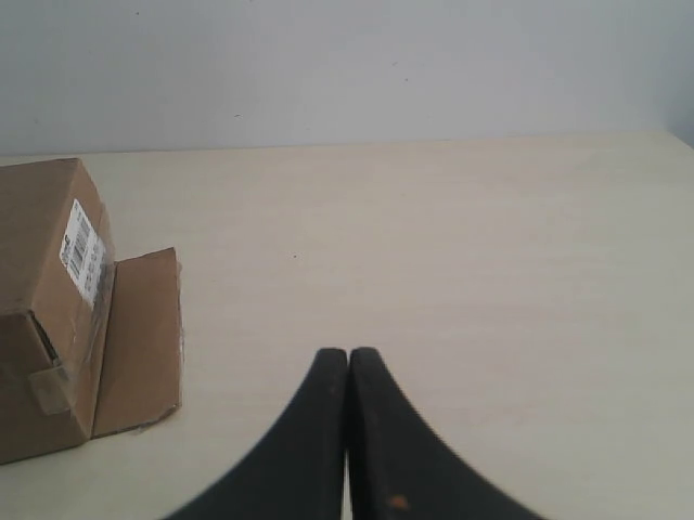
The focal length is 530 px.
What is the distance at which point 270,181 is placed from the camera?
1.990ft

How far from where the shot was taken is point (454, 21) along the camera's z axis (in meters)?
0.609

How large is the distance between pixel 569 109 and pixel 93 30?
1.881 feet

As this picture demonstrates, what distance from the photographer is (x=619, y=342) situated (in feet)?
1.242

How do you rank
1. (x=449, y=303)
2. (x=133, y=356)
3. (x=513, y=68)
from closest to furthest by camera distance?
(x=133, y=356)
(x=449, y=303)
(x=513, y=68)

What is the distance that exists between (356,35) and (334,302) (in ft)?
1.129

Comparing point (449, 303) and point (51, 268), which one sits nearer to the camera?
point (51, 268)

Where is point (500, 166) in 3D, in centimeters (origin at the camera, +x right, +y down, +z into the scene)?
(18.0, -8.5, 62.2)

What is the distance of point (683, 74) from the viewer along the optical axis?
2.160ft

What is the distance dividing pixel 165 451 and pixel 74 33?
19.63 inches

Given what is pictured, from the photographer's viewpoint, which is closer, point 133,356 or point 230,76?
point 133,356

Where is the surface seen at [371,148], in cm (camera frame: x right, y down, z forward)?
(3.2, -11.4, 67.4)

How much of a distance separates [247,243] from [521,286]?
0.244 m

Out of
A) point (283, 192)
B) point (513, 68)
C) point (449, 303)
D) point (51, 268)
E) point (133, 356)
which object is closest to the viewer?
point (51, 268)

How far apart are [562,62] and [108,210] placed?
21.38 inches

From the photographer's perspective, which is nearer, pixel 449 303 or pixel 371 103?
pixel 449 303

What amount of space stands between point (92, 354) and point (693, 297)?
0.435 m

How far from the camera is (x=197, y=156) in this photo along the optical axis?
67.0cm

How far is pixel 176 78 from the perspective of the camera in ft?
2.090

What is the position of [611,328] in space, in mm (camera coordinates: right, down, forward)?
(192, 65, 390)

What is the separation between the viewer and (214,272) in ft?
1.512

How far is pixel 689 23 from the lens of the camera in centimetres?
62.2

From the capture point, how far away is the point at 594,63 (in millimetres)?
646
